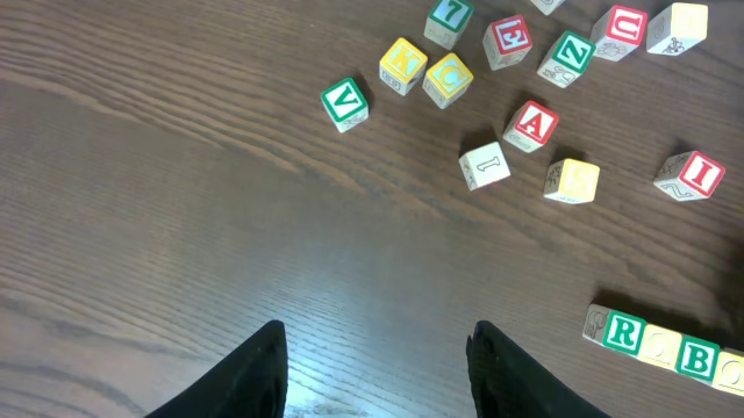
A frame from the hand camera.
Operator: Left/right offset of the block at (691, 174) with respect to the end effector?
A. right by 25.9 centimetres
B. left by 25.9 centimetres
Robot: A
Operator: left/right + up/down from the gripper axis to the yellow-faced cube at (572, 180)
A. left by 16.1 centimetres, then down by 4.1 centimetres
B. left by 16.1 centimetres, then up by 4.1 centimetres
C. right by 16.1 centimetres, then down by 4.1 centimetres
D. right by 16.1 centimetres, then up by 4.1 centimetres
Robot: C
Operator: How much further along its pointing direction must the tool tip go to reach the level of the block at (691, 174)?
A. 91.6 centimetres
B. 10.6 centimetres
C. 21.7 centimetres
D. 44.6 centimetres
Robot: C
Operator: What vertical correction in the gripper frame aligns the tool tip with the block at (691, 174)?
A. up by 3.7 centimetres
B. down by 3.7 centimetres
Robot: B
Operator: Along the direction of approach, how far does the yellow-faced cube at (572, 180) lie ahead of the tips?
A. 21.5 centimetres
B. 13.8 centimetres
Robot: A
